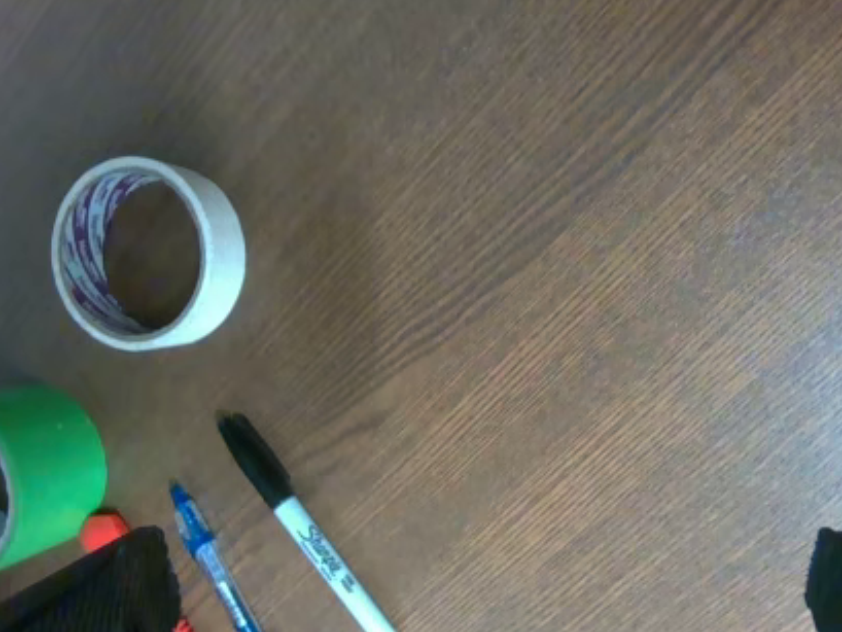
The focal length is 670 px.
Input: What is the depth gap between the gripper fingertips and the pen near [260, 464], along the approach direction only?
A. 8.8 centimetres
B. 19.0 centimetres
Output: B. 19.0 centimetres
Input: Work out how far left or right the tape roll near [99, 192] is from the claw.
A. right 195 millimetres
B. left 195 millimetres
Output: B. left 195 millimetres
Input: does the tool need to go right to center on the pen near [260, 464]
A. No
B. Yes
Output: A. No
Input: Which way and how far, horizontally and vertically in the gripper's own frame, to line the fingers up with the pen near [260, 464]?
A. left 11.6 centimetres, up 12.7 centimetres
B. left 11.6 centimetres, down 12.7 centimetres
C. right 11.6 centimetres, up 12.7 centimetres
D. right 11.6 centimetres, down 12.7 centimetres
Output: B. left 11.6 centimetres, down 12.7 centimetres
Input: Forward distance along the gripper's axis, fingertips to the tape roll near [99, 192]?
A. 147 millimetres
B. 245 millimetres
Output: B. 245 millimetres
